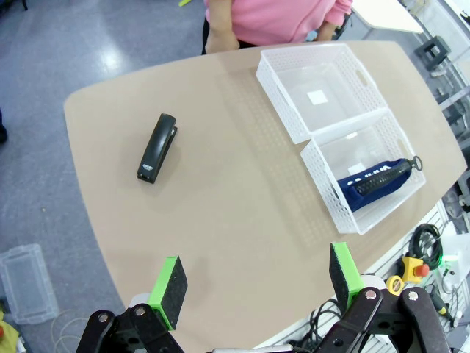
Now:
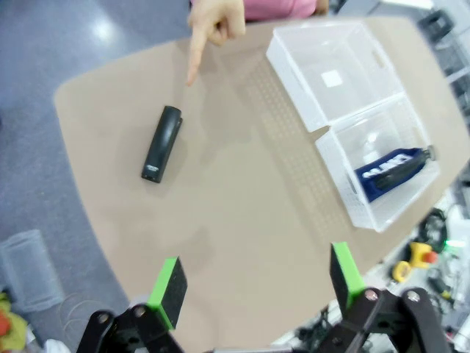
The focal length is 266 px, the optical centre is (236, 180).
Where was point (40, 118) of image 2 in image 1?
[46, 137]
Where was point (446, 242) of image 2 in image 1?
[441, 258]
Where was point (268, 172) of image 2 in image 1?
[255, 179]
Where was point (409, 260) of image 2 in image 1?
[401, 275]
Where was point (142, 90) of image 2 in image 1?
[142, 102]
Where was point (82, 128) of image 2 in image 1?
[87, 133]
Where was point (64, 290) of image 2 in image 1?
[59, 305]
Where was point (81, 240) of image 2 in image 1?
[79, 258]
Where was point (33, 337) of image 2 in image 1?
[24, 349]
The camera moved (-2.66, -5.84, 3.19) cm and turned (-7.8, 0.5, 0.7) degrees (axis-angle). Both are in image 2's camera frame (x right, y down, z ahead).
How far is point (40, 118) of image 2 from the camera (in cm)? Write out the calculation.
In image 1: (46, 137)
Lens distortion: too large to triangulate
Depth ≈ 117.3 cm
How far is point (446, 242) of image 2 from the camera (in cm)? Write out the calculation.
In image 1: (441, 258)
Lens distortion: too large to triangulate
Depth ≈ 72.4 cm
